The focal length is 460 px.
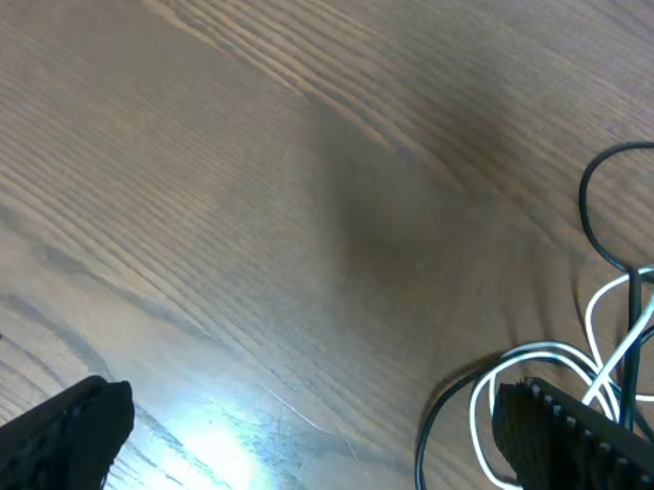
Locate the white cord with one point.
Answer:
[629, 339]

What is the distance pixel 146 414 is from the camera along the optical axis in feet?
0.97

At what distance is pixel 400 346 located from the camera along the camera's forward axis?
31.0cm

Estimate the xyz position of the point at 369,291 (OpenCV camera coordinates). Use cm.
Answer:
(2.9, 3.2, 31.6)

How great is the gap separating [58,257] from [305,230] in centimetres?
17.4

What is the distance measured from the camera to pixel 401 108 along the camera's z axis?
0.34 m

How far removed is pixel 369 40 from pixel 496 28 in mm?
102

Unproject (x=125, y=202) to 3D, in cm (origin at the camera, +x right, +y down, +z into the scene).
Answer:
(-14.4, -3.0, 32.4)

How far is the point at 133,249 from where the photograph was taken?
1.041 ft

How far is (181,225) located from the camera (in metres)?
0.32

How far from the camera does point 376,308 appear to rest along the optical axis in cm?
31.4

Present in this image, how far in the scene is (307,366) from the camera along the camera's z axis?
30.5cm

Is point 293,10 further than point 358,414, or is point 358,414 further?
point 293,10

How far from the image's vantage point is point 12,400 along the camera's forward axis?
29.6 cm

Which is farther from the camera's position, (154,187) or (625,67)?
(625,67)

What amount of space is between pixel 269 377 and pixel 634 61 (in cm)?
36.7

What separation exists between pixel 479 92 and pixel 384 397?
0.23m

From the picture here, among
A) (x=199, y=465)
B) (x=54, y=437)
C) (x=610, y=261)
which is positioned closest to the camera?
(x=54, y=437)
